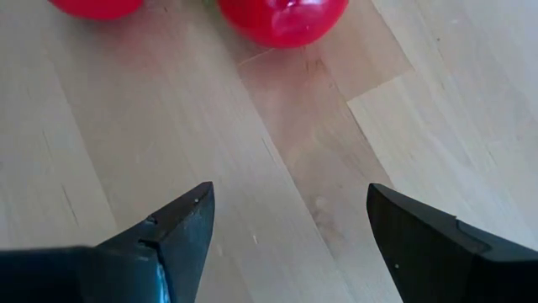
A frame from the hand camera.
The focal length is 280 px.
Aligning the claw with the red tomato at pixel column 282, row 23 in the end effector's frame takes 4mm left and 66mm up.
